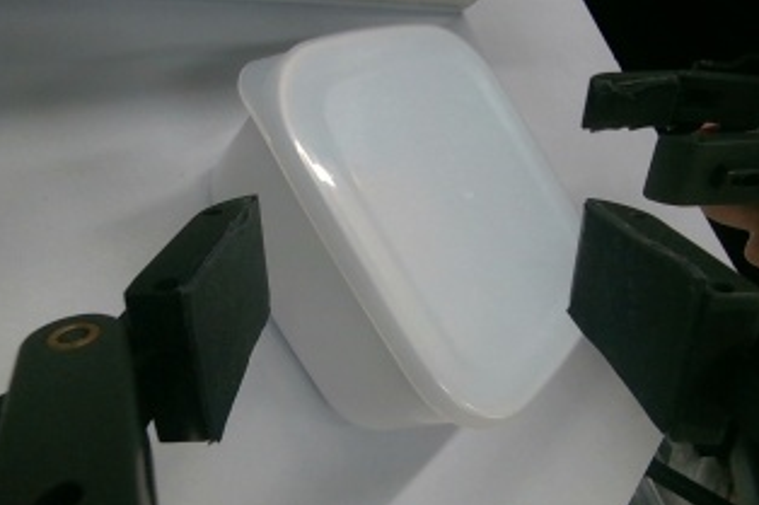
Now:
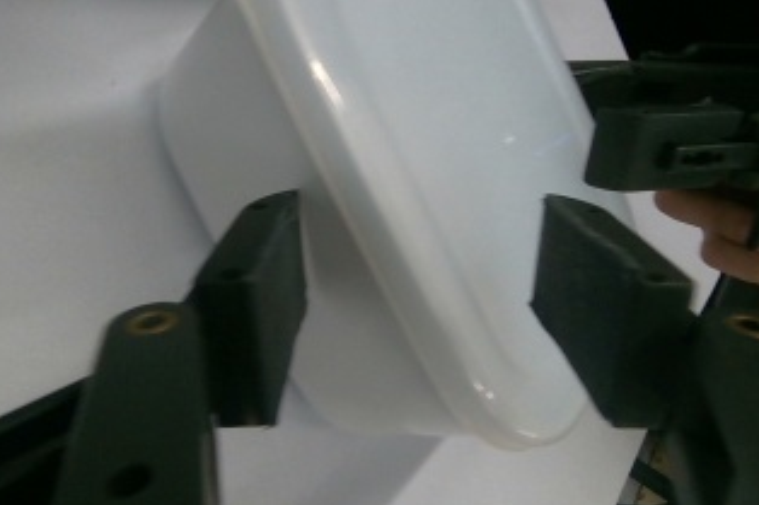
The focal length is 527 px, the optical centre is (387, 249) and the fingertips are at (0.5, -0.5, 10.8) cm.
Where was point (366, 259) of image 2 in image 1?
[350, 288]
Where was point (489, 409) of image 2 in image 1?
[450, 397]
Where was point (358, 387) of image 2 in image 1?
[366, 387]
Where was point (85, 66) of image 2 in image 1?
[162, 166]
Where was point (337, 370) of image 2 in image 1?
[349, 377]
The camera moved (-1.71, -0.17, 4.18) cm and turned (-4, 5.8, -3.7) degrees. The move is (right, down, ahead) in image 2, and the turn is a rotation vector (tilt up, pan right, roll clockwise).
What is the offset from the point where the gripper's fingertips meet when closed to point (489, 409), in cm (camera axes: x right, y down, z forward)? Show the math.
In image 1: (450, 397)
Lens distortion: small
With the camera's turn undone = (450, 397) rotated by (4, -5.8, 3.7) degrees = (387, 359)
Shift in x = 387 − 489 = -102 px
Pixels from centre = 387 − 387 = 0 px
Depth = (focal length × move right − pixels from centre × move ahead) ÷ shift = (527 × (-1.71) − 0 × 4.18) ÷ (-102) = (-901.17 − 0) ÷ (-102) = -901.17 ÷ (-102) = 8.8 cm
Right of the camera = (x − centre x) × depth ÷ focal length = (489 − 387) × 8.8 ÷ 527 = 1.7 cm
Down from the camera = (y − centre y) × depth ÷ focal length = (409 − 249) × 8.8 ÷ 527 = 2.7 cm
Offset = (right, down, depth) − fingertips = (1.7, 2.7, 8.8) − (0.5, -0.5, 10.8) = (1.2, 3.2, -2.0) cm
If I closed now, would that point be between the fingertips? no
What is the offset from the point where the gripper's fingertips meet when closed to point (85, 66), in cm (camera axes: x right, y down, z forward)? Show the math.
In image 1: (162, 166)
Lens distortion: small
With the camera's turn undone = (162, 166) rotated by (4, -5.8, 3.7) degrees = (99, 105)
Shift in y = 105 − 66 = 39 px
Pixels from centre = 105 − 249 = -144 px
Depth = (focal length × move down − pixels from centre × move ahead) ÷ shift = (527 × (-0.17) − (-144) × 4.18) ÷ 39 = (-89.59 − (-601.92)) ÷ 39 = 512.33 ÷ 39 = 13.1 cm
Right of the camera = (x − centre x) × depth ÷ focal length = (85 − 387) × 13.1 ÷ 527 = -7.5 cm
Down from the camera = (y − centre y) × depth ÷ focal length = (66 − 249) × 13.1 ÷ 527 = -4.5 cm
Offset = (right, down, depth) − fingertips = (-7.5, -4.5, 13.1) − (0.5, -0.5, 10.8) = (-8.0, -4.0, 2.3) cm
If I closed now, would that point be between the fingertips? no
